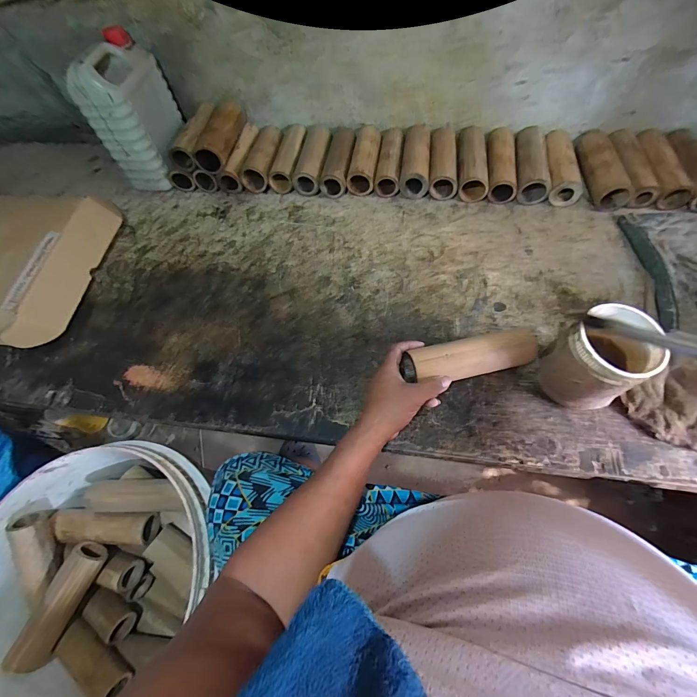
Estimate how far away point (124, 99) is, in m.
0.654
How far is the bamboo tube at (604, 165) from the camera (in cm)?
68.4
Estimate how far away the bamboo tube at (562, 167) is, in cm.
70.0
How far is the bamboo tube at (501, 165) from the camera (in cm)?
71.4
